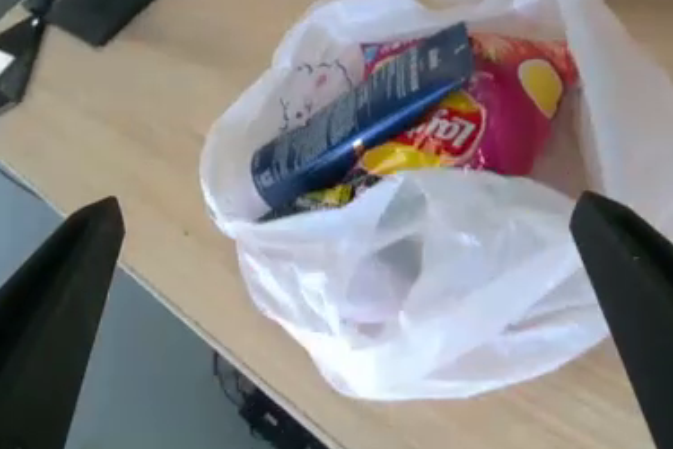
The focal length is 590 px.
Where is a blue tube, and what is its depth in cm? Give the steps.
Pixel: (304, 160)
Edge pixels: (259, 192), (469, 50)
Span in the image = √((469 - 259)² + (192 - 50)²) = 254 px
Actual span ≈ 16.2 cm
Depth = focal length × actual span / span in the image = 590 × 16.2 / 254 = 37.6 cm
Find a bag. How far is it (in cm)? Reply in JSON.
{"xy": [379, 284], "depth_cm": 29.4}
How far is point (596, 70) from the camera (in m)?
0.302
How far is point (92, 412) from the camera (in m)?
1.611
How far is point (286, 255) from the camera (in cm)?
32.0
